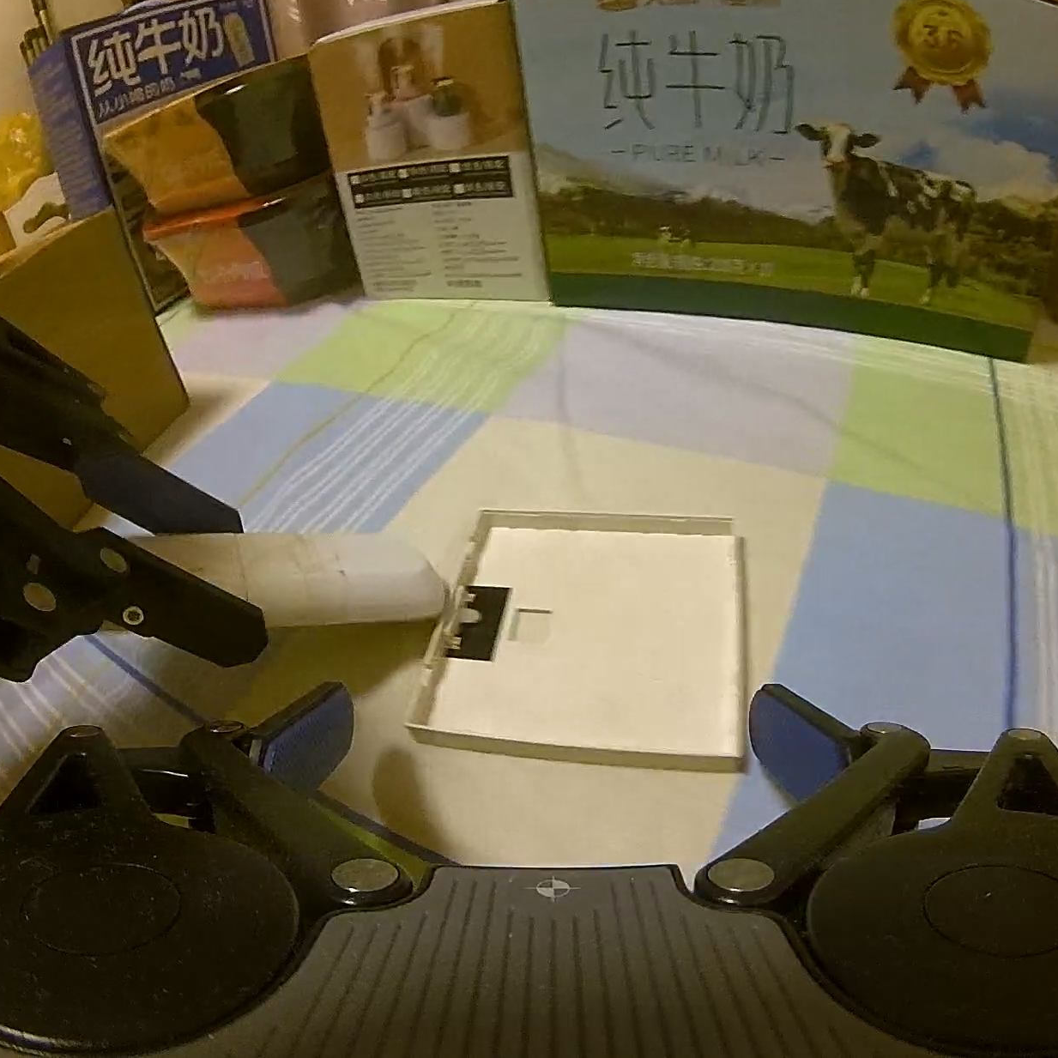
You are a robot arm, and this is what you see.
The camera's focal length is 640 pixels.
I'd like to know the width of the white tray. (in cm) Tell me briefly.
Just about 9.2 centimetres.
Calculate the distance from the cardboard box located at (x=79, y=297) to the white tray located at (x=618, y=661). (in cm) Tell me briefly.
Somewhere around 30.1 centimetres.
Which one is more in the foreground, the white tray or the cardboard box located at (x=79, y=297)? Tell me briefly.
The white tray is the nearer one.
